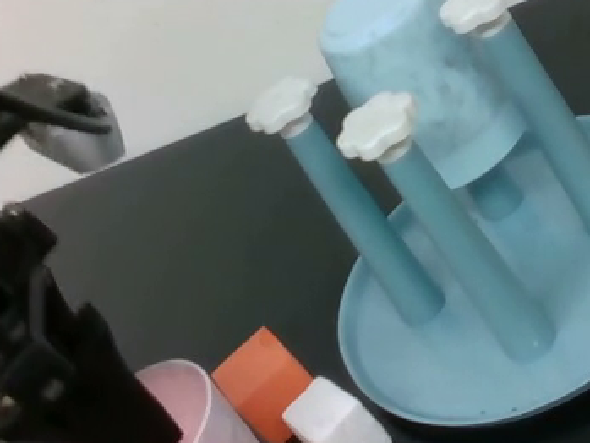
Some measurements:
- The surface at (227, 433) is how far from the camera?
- 38.4 centimetres
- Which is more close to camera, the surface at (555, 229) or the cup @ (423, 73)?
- the cup @ (423, 73)
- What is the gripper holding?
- Nothing that can be seen
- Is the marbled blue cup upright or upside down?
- Upside down
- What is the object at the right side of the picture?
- It is a light blue rack with upright posts topped by white knobs on a round base.
